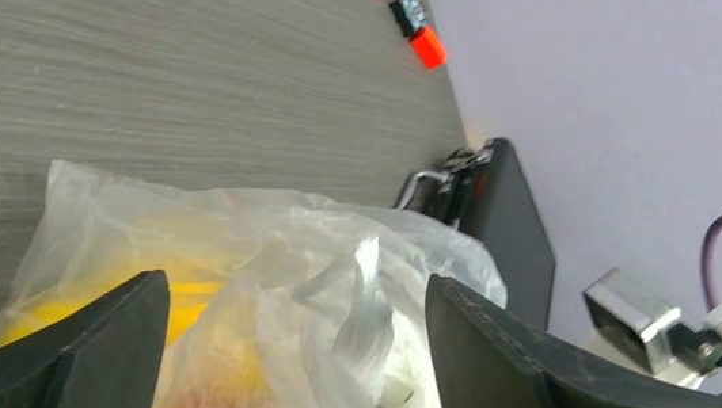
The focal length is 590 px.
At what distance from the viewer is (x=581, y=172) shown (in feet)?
2.65

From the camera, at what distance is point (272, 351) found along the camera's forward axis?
0.19 metres

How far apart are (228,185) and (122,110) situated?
0.321 ft

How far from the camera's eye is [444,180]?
68.6 cm

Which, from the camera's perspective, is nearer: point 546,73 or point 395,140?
point 395,140

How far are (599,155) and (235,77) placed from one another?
52.0cm

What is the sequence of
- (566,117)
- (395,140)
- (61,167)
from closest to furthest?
1. (61,167)
2. (395,140)
3. (566,117)

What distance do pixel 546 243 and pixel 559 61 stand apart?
25.0 centimetres

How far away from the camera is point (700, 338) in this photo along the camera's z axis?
0.940ft

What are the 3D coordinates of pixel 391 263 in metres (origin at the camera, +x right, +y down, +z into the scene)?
(0.010, 0.021, 0.207)

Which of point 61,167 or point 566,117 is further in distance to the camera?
point 566,117

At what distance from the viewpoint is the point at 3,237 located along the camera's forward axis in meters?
0.29

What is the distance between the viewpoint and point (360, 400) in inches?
6.95

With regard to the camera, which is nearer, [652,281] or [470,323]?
[470,323]

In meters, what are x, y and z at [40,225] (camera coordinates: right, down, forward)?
(-0.170, 0.012, 0.295)

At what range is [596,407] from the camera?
0.217 ft

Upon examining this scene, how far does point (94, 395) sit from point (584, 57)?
82.5cm

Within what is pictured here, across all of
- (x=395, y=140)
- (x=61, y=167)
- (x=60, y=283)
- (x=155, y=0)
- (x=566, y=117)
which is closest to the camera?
(x=60, y=283)

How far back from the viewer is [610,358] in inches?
12.87

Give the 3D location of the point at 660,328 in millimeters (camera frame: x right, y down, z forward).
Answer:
(141, 60, 290)

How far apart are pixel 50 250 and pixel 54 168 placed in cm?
5.7

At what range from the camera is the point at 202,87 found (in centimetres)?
45.0

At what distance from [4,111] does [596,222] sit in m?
0.71
